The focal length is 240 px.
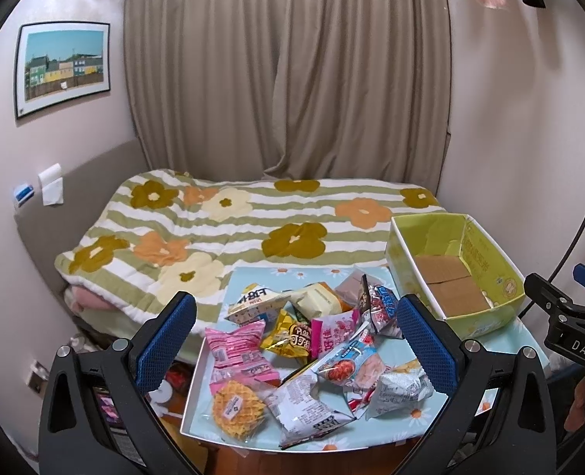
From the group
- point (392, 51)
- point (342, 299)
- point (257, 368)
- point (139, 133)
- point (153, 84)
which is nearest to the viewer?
point (257, 368)

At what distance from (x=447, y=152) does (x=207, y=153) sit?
1672mm

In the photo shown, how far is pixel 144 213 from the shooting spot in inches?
41.46

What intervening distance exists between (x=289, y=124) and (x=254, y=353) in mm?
1323

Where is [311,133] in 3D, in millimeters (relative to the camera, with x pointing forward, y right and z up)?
(1391, 117, 649)

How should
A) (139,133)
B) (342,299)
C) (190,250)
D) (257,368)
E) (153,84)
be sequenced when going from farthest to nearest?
(139,133) → (153,84) → (190,250) → (342,299) → (257,368)

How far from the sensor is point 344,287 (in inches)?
19.49

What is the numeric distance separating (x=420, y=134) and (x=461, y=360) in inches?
65.45

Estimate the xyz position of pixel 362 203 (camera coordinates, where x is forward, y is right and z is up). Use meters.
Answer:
(1.223, 0.372, 0.179)

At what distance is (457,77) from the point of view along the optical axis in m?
0.963

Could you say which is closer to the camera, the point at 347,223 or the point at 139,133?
the point at 347,223

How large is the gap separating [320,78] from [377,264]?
3.673 ft

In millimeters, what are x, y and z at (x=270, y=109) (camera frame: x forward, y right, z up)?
(1359, -146, 808)

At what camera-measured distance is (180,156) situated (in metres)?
1.569

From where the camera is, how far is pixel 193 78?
1.218 meters

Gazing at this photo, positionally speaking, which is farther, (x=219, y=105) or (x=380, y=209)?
(x=219, y=105)

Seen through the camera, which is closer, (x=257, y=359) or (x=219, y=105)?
(x=257, y=359)

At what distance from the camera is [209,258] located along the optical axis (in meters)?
0.894

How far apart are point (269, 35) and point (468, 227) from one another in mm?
1418

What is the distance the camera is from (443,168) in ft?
4.471

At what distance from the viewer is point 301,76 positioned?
116.5 centimetres

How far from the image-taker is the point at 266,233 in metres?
1.043

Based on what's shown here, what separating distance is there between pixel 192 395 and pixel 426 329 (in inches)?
14.76
